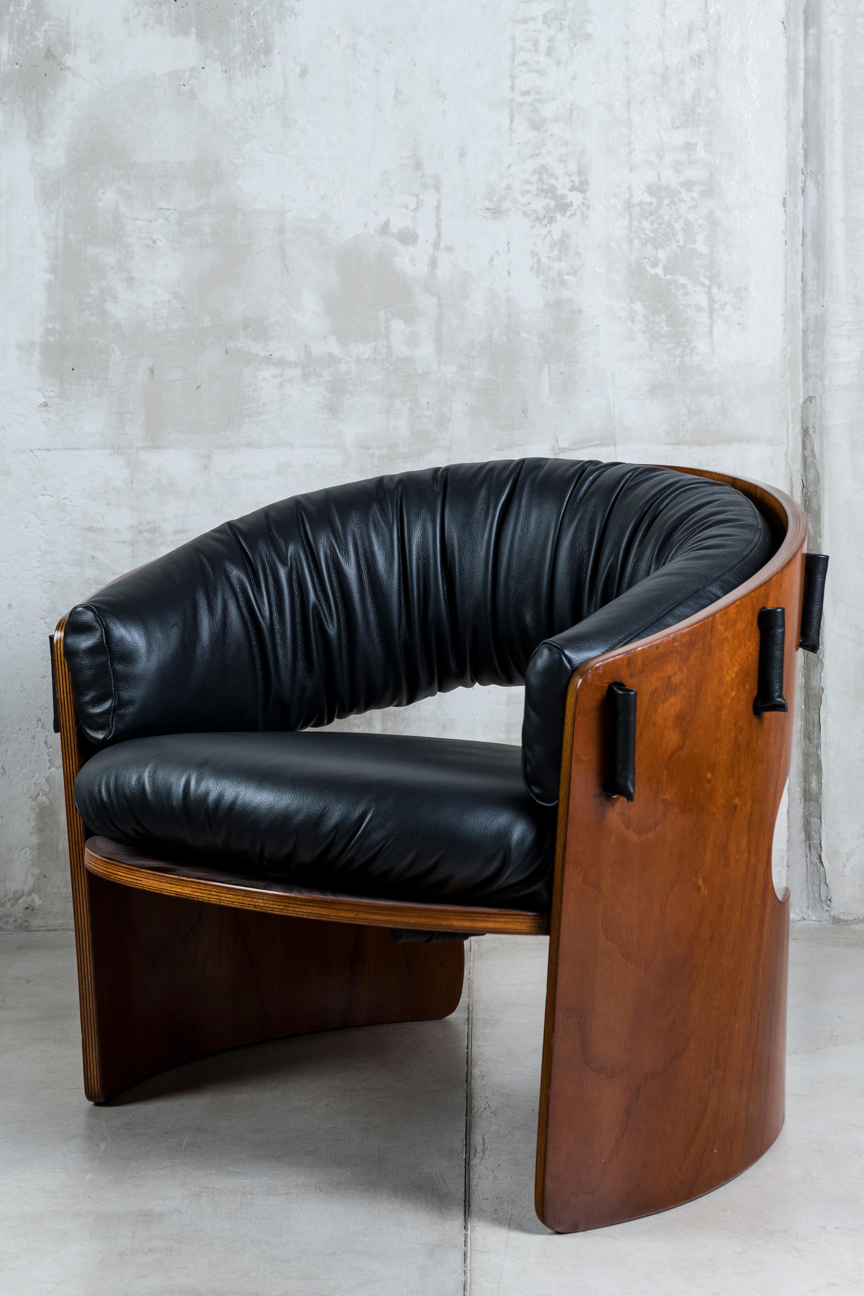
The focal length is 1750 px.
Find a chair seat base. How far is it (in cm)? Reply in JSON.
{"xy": [294, 896], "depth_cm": 163.4}
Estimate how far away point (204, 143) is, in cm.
263.4
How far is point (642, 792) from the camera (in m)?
1.58
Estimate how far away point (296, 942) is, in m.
2.07
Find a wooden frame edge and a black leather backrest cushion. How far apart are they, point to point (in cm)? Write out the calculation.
Wooden frame edge: pixel (75, 866), depth ≈ 187.7 cm
Black leather backrest cushion: pixel (407, 599), depth ≈ 214.1 cm
Offset in the image plane ≈ 45.9 cm
Depth offset = 214.1 - 187.7 = 26.4 cm
Distance = √(offset in the image plane² + depth offset²) = √(45.9² + 26.4²) = 53.0 cm
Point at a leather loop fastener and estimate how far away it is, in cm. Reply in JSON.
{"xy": [621, 742], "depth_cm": 154.9}
